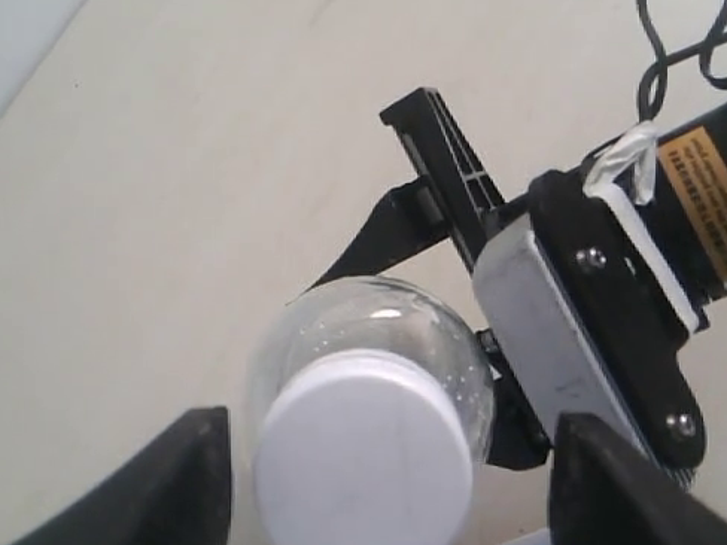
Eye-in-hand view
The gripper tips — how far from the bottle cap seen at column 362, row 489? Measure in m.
0.011 meters
